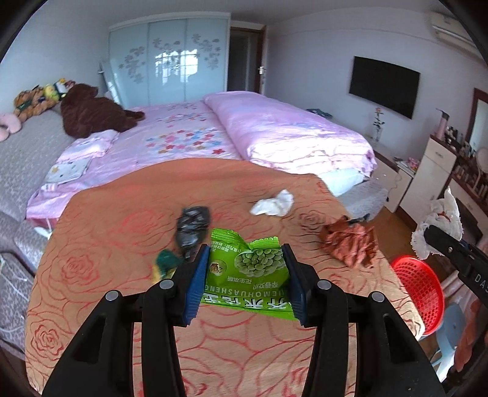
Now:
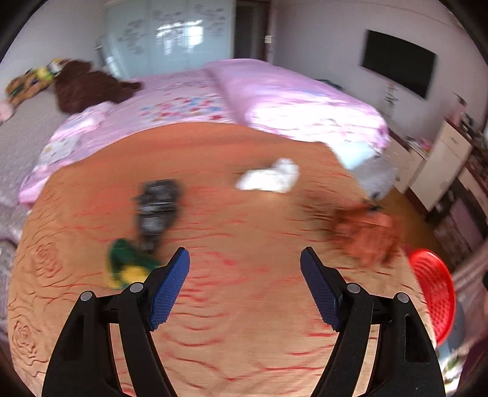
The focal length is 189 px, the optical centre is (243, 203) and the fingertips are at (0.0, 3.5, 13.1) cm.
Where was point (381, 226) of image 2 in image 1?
[359, 234]
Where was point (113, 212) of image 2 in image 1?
[147, 231]
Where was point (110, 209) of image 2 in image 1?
[144, 229]
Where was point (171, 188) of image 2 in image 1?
[204, 213]
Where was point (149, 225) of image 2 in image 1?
[191, 240]
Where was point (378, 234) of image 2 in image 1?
[356, 241]
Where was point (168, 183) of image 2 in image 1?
[201, 208]
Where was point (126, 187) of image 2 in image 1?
[154, 211]
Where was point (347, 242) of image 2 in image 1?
[333, 249]
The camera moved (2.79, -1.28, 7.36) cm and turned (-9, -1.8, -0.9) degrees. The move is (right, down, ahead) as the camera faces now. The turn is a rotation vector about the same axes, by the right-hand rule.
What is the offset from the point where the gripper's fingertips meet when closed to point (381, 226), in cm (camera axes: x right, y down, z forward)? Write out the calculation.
In image 1: (359, 234)
Lens distortion: too large to triangulate
Depth by eye ~ 15.6 cm
Right of the camera ~ 14.3 cm
Down from the camera ~ 2.3 cm
Offset = (right, down, depth) - fingertips = (14.3, 2.3, 15.6) - (0.0, 3.5, 13.1) = (14.3, -1.2, 2.5) cm
Between the fingers? no
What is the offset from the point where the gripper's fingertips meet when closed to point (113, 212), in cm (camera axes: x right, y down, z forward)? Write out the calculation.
In image 1: (147, 231)
Lens distortion: too large to triangulate
Depth by eye ~ 20.0 cm
Right of the camera ~ -16.8 cm
Down from the camera ~ 1.2 cm
Offset = (right, down, depth) - fingertips = (-16.8, 1.2, 20.0) - (0.0, 3.5, 13.1) = (-16.8, -2.3, 6.9) cm
Between the fingers? no
